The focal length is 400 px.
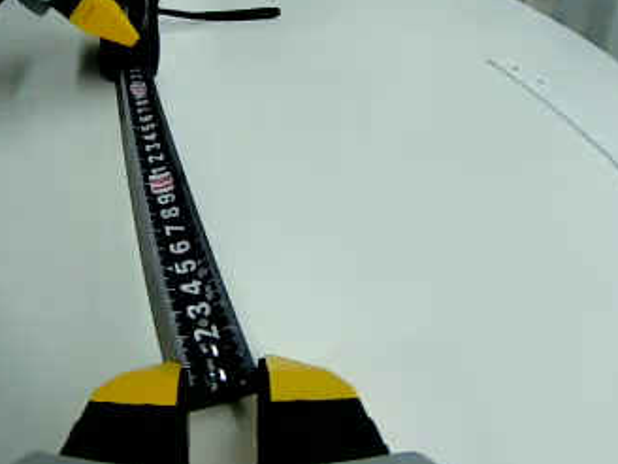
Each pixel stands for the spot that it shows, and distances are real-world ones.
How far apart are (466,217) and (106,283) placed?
186 mm

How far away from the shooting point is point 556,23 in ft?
2.42

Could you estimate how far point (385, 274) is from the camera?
17.9 cm

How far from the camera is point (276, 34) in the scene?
351mm

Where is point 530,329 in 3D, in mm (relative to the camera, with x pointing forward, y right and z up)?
(170, 110, -50)

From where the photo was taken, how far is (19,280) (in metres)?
0.14

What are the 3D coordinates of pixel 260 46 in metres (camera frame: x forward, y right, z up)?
(0.327, -0.039, 0.165)

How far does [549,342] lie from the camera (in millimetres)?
166

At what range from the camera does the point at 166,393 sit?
0.09 metres

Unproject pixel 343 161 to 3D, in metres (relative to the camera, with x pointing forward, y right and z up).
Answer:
(0.230, 0.021, 0.041)

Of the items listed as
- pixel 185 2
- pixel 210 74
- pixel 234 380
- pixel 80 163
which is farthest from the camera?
pixel 185 2

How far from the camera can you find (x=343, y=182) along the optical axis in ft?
0.71

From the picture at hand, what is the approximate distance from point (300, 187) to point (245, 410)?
0.12 metres

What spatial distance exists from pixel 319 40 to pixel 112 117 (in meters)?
0.22

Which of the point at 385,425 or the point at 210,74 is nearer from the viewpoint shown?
the point at 385,425

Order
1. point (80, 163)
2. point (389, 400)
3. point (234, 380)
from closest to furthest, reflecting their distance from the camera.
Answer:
point (234, 380) → point (389, 400) → point (80, 163)

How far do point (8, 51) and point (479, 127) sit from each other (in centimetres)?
43.8

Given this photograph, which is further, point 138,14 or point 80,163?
point 138,14

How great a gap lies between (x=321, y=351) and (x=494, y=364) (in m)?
0.08

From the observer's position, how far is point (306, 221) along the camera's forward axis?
193 millimetres

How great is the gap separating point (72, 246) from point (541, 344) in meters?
0.23

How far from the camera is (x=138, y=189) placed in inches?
7.03
